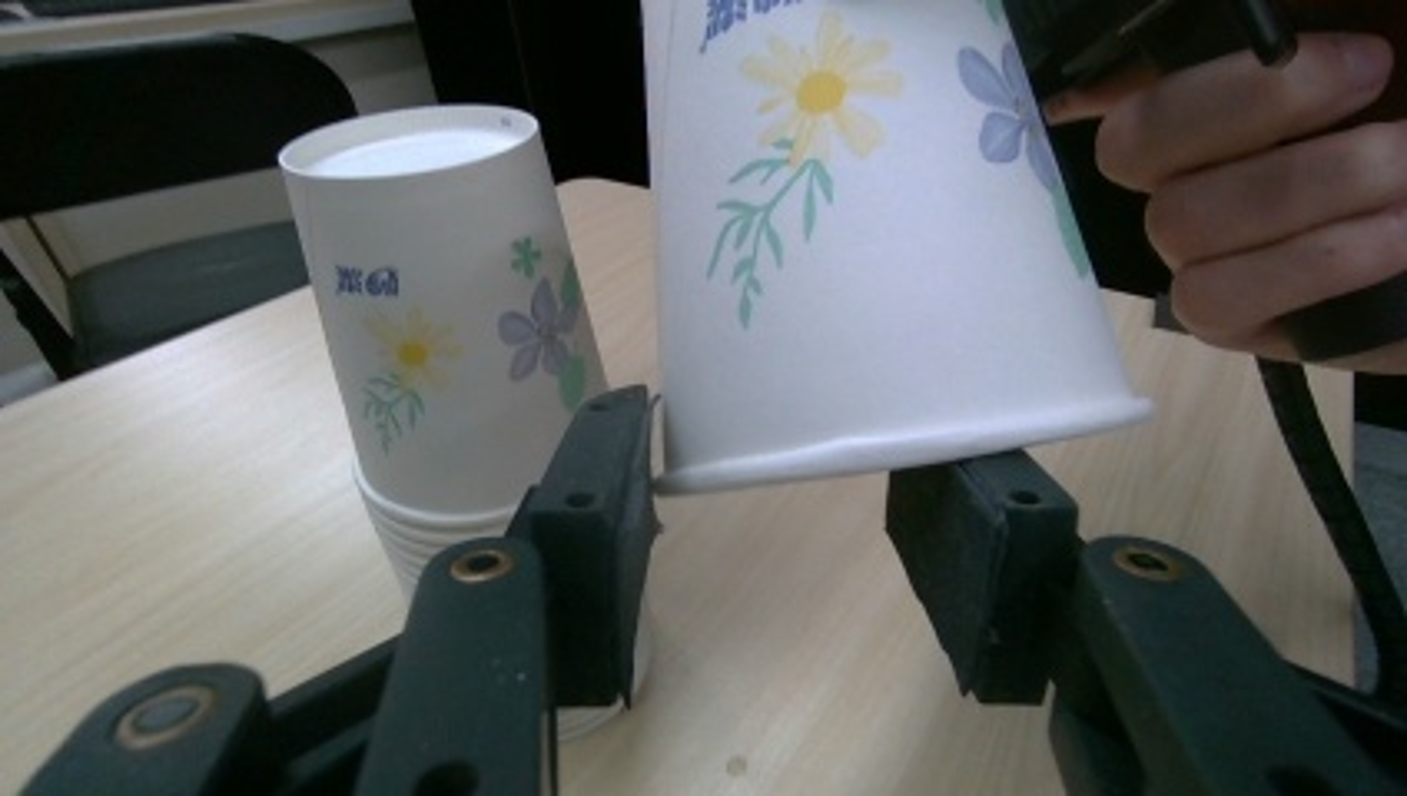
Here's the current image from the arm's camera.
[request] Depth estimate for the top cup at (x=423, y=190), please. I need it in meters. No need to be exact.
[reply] About 0.14 m.
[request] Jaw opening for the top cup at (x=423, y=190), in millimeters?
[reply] About 57 mm.
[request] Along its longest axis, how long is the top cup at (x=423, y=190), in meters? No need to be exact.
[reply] About 0.10 m.
